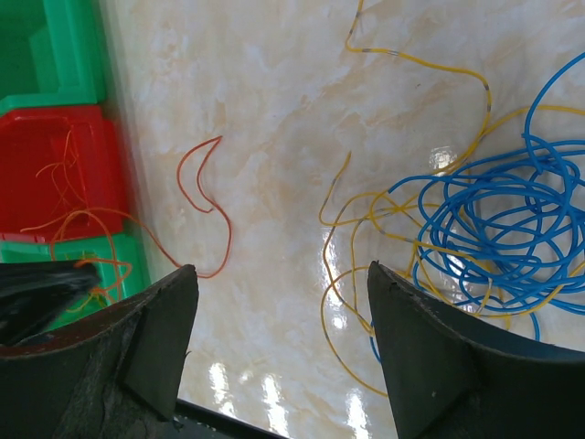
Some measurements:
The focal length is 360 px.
the spot at pixel [494, 378]–the spot at pixel [65, 287] distance (inches):
9
greater camera distance (the spot at pixel [270, 219], the spot at pixel [85, 251]):
spot at pixel [85, 251]
Euclidean distance the spot at pixel [263, 310] to the spot at pixel [85, 251] (inches):
7
